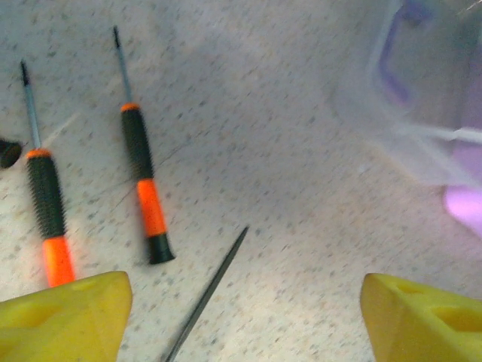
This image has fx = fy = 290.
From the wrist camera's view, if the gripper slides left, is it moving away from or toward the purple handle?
away from
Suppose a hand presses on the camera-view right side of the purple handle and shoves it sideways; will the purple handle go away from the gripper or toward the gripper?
toward the gripper
